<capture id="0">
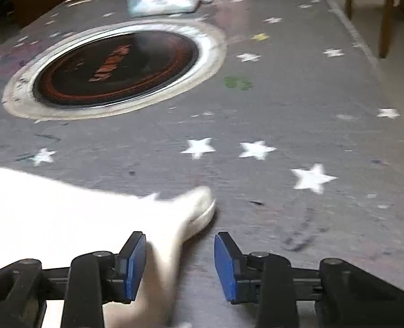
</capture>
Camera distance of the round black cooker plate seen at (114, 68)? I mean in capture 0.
16.4 inches
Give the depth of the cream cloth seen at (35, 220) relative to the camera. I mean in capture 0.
8.4 inches
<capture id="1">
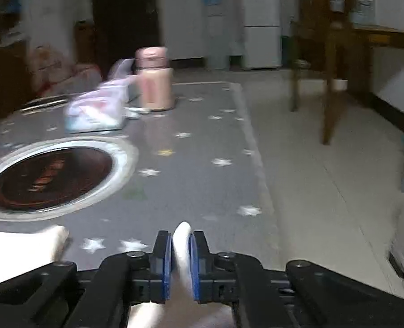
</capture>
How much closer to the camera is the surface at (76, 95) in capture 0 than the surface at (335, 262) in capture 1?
32.5 inches
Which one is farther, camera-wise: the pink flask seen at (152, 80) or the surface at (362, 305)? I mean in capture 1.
the pink flask seen at (152, 80)
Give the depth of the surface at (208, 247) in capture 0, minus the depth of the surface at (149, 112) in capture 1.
-22.8 inches
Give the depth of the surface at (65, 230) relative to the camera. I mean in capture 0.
7.6 inches
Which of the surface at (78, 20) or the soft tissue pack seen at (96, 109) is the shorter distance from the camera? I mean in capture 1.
the soft tissue pack seen at (96, 109)
